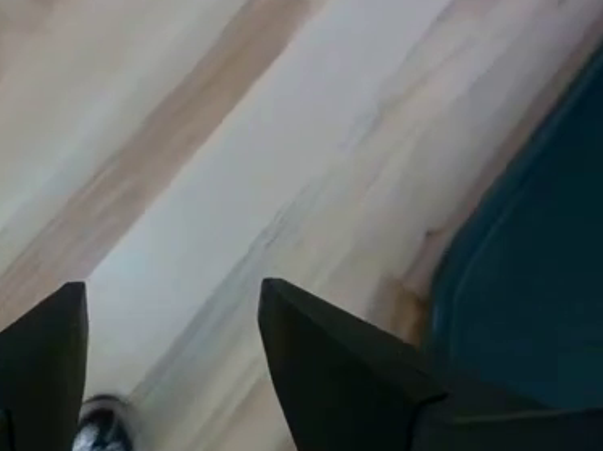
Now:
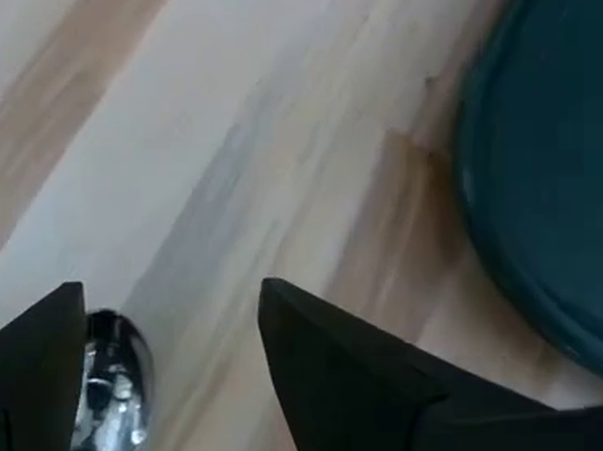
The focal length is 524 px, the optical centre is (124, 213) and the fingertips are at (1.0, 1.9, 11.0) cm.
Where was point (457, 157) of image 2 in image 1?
[433, 296]
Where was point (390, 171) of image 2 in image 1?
[381, 309]
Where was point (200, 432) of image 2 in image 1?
out of view
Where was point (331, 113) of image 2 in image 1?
[335, 251]
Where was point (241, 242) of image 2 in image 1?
[241, 348]
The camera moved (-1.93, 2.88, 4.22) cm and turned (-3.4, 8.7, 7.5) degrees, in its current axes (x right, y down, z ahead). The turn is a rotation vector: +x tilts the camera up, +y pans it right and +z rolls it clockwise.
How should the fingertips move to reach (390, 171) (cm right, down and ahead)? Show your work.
In image 1: (381, 309)
Lens distortion: small
With the camera's turn undone = (381, 309) rotated by (3.4, -8.7, -7.5) degrees = (295, 245)
Disparity in x = 295 - 390 = -95 px
Pixels from centre = 295 - 124 = 171 px
Depth = (focal length * move right - pixels from centre * move ahead) / disparity = (524 * (-1.93) - 171 * 4.22) / (-95) = (-1011.32 - 721.62) / (-95) = -1732.94 / (-95) = 18.2 cm
Right of the camera = (x - centre x) * depth / focal length = (390 - 124) * 18.2 / 524 = 9.2 cm
Down from the camera = (y - centre y) * depth / focal length = (171 - 213) * 18.2 / 524 = -1.5 cm
From the fingertips = (right, down, depth) - fingertips = (9.2, -1.5, 18.2) - (1.0, 1.9, 11.0) = (8.2, -3.4, 7.2) cm
Between the fingers? no
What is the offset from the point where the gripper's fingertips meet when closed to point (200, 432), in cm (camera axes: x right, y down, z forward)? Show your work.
In image 1: out of view, so can't triangulate
Estimated depth: about 16.7 cm
Right of the camera = (x - centre x) * depth / focal length = (200 - 124) * 16.7 / 524 = 2.4 cm
Down from the camera = (y - centre y) * depth / focal length = (432 - 213) * 16.7 / 524 = 7.0 cm
From the fingertips = (right, down, depth) - fingertips = (2.4, 7.0, 16.7) - (1.0, 1.9, 11.0) = (1.4, 5.1, 5.7) cm
Between the fingers? no
